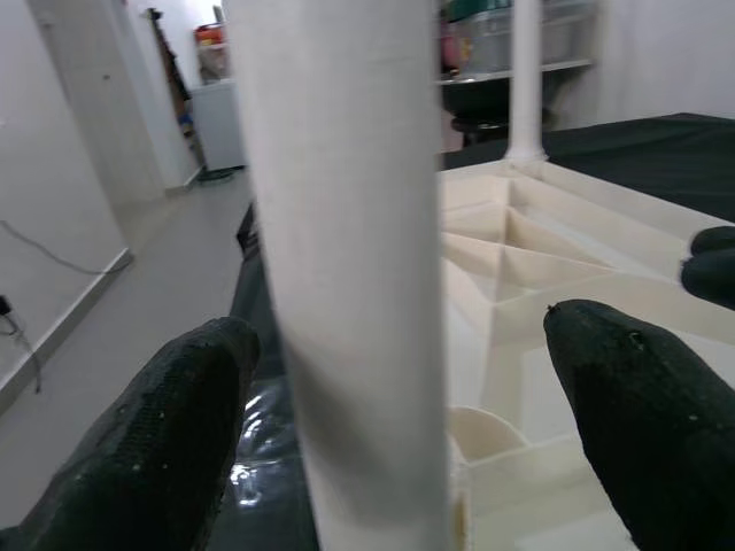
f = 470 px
Tell me which of point (617,350) and point (327,511) sits nearer to the lens.
(1) point (617,350) (2) point (327,511)
1
Tell me which of point (372,312) and point (589,279) sits nearer to the lens.
(1) point (589,279) (2) point (372,312)
2
How far into the scene is point (633,381), counting from the camera?
(1) 11.3 centimetres (2) 7.1 centimetres
2
